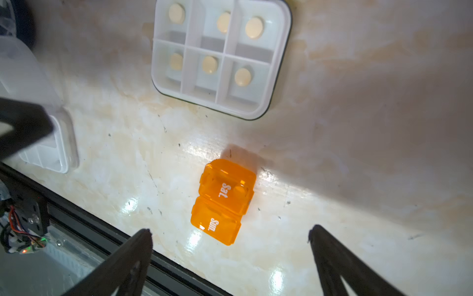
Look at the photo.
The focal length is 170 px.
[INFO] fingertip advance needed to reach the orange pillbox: 33 millimetres
